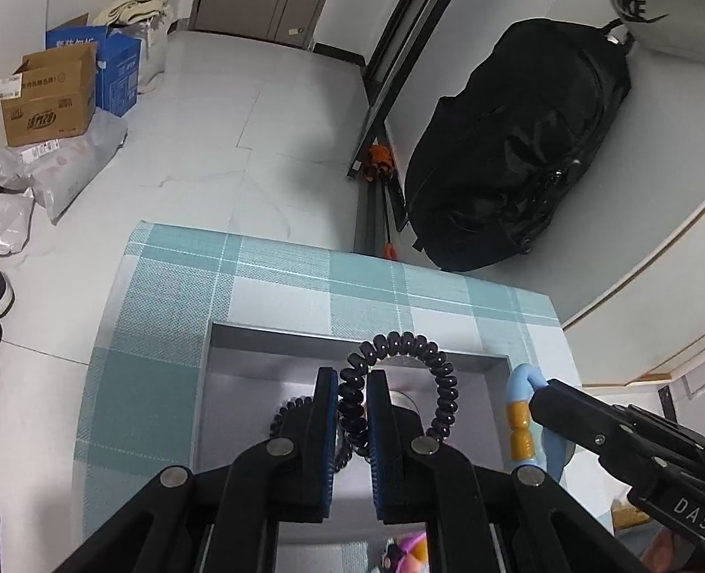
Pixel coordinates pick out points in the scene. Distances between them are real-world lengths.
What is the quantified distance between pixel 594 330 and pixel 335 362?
501 mm

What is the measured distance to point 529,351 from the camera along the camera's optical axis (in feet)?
1.00

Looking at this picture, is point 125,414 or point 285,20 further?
point 285,20

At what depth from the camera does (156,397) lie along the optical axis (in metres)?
0.17

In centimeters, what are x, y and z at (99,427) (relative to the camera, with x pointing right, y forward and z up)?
(-14.1, 14.0, -7.7)

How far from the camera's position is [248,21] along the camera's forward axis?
5.433 feet

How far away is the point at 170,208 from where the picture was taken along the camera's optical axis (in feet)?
2.53

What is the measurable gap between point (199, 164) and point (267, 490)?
1.03 meters

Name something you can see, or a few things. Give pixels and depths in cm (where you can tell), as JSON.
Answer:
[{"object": "black coil band", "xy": [405, 357]}, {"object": "checked cloth", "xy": [155, 340], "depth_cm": 18.5}, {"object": "grey box", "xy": [250, 418], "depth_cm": 18.2}]

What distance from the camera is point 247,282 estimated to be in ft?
0.78

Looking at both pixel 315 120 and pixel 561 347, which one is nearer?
pixel 561 347

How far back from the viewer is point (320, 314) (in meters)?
0.25

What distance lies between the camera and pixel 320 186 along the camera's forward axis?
3.376 feet

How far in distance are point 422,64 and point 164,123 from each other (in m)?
0.92

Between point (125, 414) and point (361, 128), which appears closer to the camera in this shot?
point (125, 414)

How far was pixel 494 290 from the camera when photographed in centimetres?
34.0

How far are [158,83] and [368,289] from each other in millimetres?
1447

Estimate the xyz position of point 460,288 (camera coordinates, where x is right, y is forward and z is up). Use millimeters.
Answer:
(106, 323, -1)
